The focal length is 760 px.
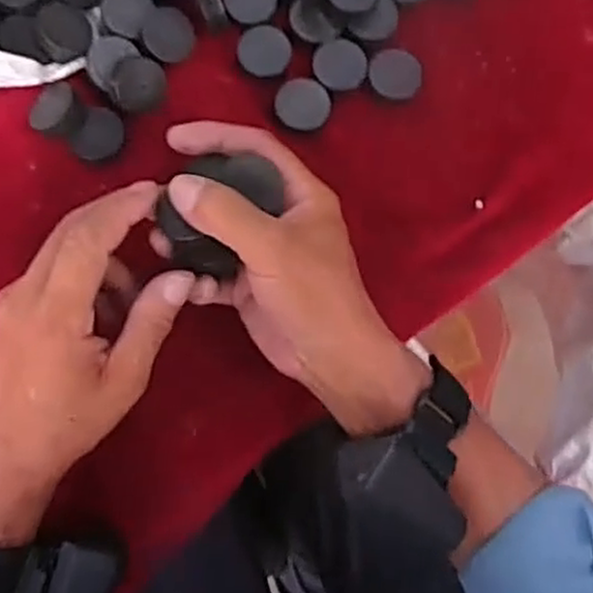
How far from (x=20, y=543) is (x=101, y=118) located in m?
0.236

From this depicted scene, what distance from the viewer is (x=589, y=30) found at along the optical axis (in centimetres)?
47.9

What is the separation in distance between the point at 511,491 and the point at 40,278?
25.1 cm

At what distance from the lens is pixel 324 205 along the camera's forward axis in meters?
0.389

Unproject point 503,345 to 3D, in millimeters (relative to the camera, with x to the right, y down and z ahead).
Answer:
(275, 66, 1006)

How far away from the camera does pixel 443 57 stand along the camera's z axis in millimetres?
468

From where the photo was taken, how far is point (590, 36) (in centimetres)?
47.9

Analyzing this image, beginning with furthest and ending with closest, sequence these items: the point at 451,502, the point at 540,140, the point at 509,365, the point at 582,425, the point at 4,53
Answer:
the point at 509,365
the point at 582,425
the point at 540,140
the point at 4,53
the point at 451,502

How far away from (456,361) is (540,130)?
23.43 inches

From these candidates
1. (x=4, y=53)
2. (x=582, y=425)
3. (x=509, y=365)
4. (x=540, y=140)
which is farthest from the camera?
(x=509, y=365)

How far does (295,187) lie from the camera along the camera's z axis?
388mm

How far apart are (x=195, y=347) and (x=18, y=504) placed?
0.117 meters

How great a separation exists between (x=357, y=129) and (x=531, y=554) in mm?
256

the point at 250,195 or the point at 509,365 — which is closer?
the point at 250,195

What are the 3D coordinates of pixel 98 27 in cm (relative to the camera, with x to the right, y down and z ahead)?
(-11.9, -16.1, 45.6)

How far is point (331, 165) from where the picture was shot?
447mm

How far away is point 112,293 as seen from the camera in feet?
1.310

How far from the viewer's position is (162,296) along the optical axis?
364 mm

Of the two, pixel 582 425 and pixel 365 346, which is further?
pixel 582 425

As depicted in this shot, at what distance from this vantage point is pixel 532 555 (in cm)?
37.5

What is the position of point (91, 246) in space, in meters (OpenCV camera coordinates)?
(-0.090, -0.022, 0.336)

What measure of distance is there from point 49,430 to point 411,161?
25.6 cm
